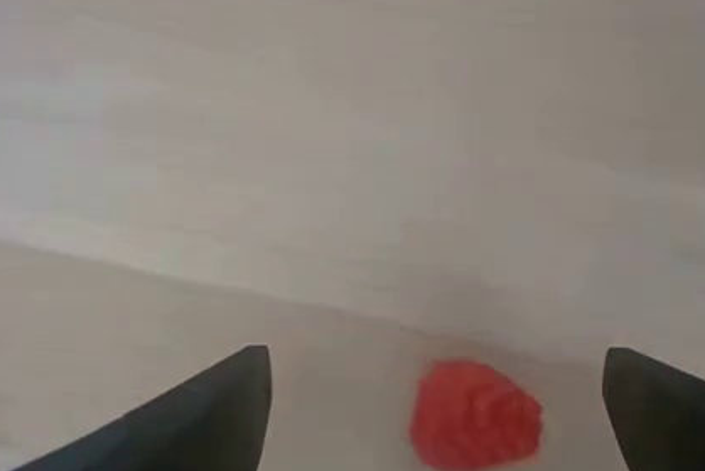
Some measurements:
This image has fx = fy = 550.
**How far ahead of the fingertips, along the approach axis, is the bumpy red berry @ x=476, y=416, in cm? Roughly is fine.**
1 cm

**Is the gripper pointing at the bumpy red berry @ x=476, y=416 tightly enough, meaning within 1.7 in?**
Yes

